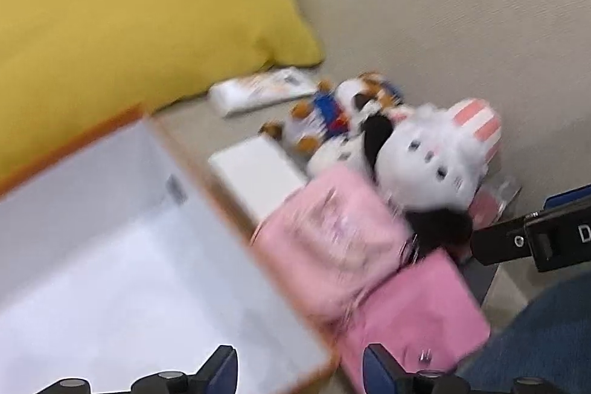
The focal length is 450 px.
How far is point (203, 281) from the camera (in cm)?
31.7
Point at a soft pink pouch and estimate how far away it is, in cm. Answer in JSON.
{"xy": [330, 237], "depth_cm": 29.0}
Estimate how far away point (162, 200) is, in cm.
33.6
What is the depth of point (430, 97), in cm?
39.0
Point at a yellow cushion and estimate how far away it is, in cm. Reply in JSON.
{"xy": [107, 14], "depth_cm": 34.1}
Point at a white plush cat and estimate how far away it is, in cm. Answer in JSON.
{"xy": [433, 159], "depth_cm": 28.0}
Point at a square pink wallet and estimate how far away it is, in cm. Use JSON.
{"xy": [415, 322], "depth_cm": 30.2}
